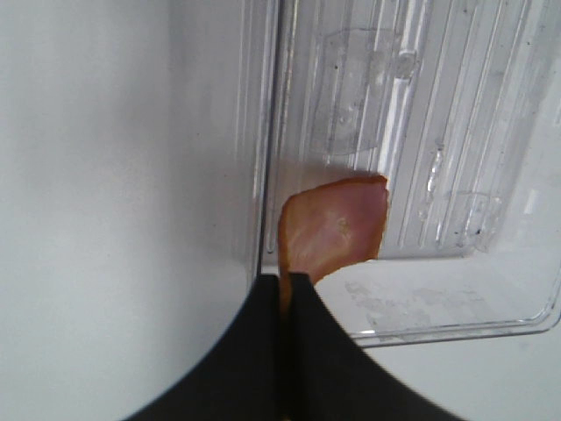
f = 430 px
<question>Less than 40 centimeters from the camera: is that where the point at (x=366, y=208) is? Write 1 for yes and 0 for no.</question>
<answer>1</answer>
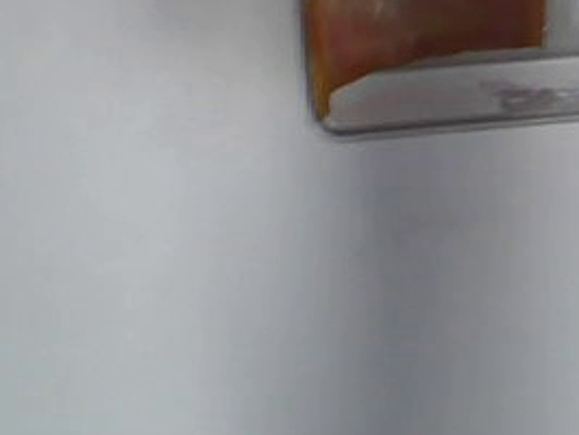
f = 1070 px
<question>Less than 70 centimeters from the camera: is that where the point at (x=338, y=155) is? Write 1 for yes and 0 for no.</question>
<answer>1</answer>
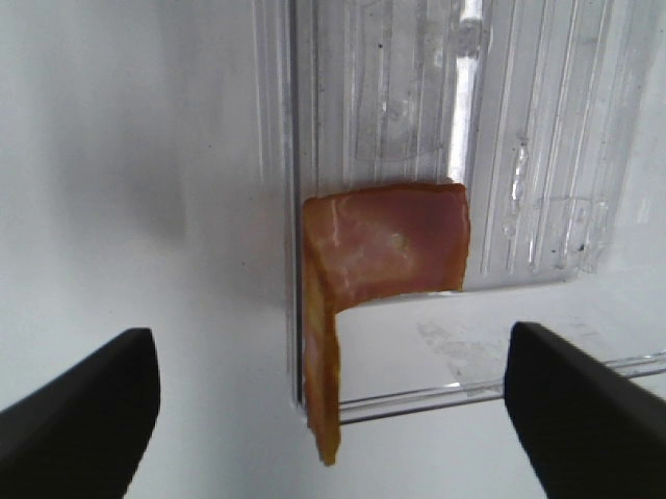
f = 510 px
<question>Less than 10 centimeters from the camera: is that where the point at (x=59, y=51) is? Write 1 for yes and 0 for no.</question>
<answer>0</answer>
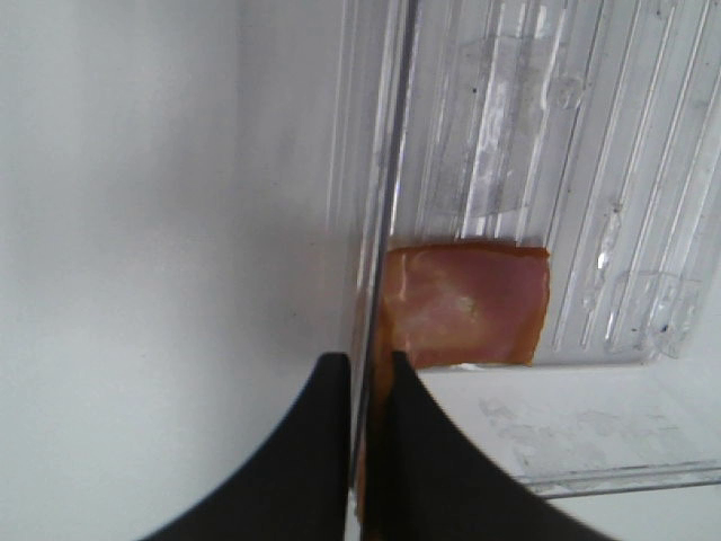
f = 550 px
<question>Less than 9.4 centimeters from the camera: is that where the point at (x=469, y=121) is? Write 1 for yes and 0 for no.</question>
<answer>0</answer>
